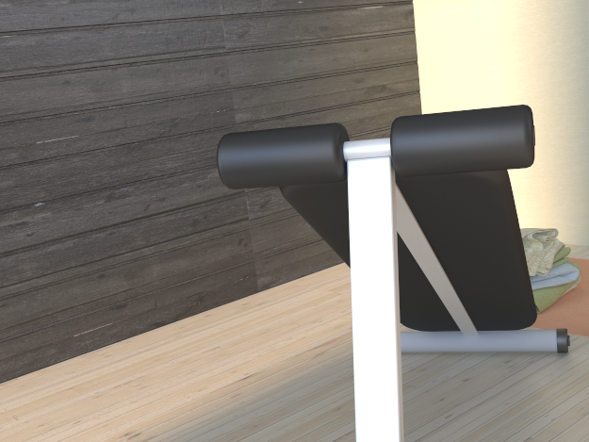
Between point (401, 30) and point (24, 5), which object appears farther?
point (401, 30)

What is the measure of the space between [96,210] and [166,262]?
0.32 m

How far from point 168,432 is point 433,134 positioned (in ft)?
3.96

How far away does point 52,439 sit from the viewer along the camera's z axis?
204cm

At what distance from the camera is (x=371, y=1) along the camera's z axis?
137 inches

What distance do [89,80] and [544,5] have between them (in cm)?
171

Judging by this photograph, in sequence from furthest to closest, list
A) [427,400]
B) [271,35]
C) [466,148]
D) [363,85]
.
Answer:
[363,85], [271,35], [427,400], [466,148]

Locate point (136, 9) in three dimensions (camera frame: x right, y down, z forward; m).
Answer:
(-0.51, -0.68, 2.74)

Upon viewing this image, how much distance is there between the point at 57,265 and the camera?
260 cm

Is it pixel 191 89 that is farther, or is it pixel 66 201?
pixel 191 89

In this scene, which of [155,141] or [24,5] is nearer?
[24,5]

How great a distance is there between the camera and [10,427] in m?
2.15

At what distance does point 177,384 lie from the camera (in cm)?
232

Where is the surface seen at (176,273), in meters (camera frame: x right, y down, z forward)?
(-0.41, 0.18, 2.90)

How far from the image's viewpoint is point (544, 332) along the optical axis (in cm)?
221

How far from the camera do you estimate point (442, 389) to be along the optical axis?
2.07 m

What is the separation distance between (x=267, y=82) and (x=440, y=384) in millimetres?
1458

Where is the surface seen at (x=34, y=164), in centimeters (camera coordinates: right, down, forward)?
(-79, -17, 253)

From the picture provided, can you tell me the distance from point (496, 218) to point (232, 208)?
178 centimetres

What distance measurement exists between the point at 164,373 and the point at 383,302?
1412mm

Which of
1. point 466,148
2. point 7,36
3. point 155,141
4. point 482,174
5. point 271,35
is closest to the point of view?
point 466,148

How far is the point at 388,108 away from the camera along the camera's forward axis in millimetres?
3580

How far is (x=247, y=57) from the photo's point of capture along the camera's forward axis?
305cm
